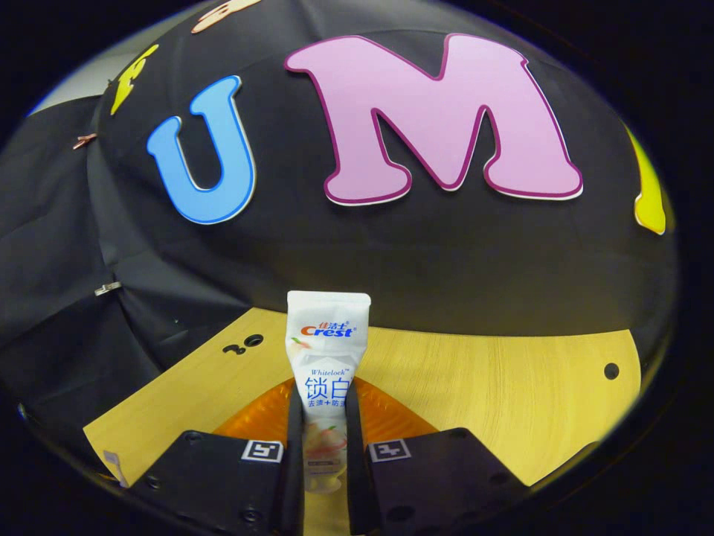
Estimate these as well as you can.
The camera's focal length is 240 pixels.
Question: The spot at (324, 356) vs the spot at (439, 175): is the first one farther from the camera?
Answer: Nope

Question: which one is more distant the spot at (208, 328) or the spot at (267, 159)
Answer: The spot at (208, 328)

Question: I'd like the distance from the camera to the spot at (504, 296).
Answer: 14.2 in

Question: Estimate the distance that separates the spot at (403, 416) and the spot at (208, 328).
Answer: 31.5 in

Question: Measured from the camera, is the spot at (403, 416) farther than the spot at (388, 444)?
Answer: Yep

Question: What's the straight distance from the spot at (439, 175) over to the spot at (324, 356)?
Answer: 10.8 in

